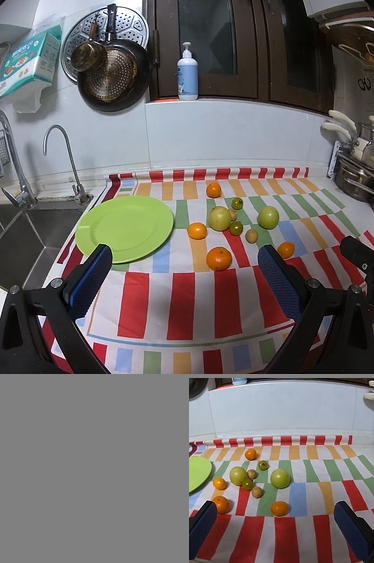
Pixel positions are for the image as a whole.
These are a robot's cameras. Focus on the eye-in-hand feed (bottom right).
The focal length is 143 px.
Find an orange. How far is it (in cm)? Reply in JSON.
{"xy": [279, 508], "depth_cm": 27.2}
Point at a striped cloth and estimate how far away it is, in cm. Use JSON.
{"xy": [264, 541], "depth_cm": 23.0}
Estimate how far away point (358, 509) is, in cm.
26.7
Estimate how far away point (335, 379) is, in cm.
49.1
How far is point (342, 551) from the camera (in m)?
0.193
